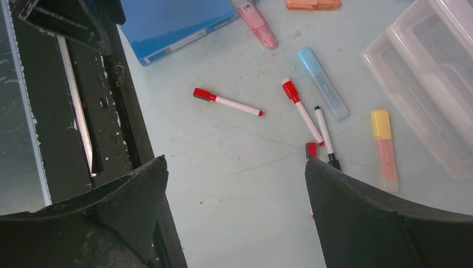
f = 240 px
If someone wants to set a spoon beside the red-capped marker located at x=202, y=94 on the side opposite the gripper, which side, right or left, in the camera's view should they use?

left

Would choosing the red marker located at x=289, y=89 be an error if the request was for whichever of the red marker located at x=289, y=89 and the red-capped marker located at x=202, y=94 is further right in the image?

no

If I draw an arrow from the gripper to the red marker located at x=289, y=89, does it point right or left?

right

